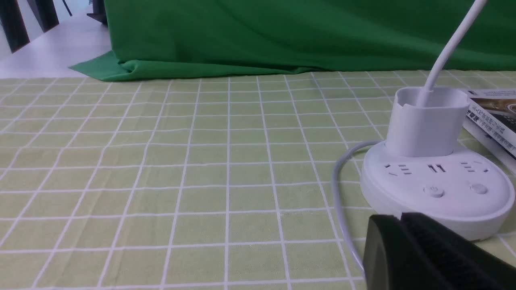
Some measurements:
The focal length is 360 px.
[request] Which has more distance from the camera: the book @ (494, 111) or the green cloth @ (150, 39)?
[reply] From the camera's viewpoint, the farther of the green cloth @ (150, 39) and the book @ (494, 111) is the green cloth.
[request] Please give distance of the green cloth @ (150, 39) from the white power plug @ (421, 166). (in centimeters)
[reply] The 3D distance between the green cloth @ (150, 39) and the white power plug @ (421, 166) comes to 46.3 centimetres.
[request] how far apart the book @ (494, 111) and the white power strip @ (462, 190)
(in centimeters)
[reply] Measured in 3D, the distance from the book @ (494, 111) to the white power strip @ (462, 190) is 17.4 centimetres.
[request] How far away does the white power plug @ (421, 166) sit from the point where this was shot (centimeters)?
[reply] The white power plug @ (421, 166) sits 35.0 centimetres from the camera.
